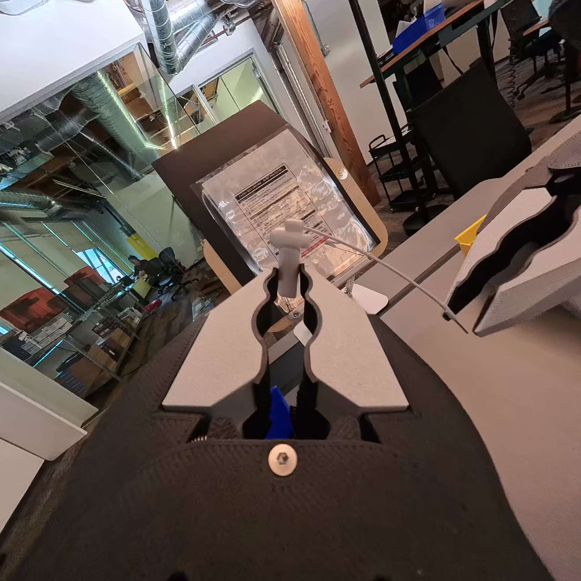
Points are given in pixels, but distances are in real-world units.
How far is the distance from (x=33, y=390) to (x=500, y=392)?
3.671 m

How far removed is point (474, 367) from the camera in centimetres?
36.3

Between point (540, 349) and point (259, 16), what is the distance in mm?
4995

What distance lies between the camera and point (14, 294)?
3538 millimetres

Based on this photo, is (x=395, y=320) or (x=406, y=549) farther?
(x=395, y=320)

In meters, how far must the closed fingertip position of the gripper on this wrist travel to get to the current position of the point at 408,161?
2.199

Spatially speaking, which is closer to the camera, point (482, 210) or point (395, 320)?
point (395, 320)

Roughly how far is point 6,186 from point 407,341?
5291mm

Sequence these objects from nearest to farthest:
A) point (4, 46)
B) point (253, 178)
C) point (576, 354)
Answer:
point (576, 354) → point (253, 178) → point (4, 46)

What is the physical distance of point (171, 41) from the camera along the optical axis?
2343 millimetres

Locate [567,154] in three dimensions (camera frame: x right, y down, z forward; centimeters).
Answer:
(17.4, -8.5, 15.3)

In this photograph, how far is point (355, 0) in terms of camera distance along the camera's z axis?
4.750 feet

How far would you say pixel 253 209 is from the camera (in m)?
0.474

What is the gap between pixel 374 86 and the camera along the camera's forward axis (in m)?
4.530

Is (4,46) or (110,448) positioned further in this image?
(4,46)

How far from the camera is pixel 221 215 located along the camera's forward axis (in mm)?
467

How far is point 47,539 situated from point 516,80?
6012 mm

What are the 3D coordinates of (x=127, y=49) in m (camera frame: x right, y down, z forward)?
(-1.339, -1.974, 1.999)

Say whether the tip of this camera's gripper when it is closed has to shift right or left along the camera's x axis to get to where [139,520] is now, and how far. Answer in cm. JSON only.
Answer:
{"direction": "left", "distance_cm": 2.6}

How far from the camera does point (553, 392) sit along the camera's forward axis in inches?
11.67

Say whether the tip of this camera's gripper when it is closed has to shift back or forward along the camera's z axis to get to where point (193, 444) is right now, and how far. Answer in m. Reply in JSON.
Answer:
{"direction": "back", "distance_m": 0.100}

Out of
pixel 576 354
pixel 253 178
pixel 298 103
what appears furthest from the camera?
pixel 298 103

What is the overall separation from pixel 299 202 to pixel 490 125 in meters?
0.994

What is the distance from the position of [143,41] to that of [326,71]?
1680 mm

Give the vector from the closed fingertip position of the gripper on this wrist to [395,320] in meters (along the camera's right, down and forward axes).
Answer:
(0.223, 0.077, 0.363)

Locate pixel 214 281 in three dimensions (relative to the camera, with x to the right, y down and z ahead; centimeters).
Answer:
(-109.0, -12.8, 349.0)

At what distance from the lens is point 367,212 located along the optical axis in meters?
0.512
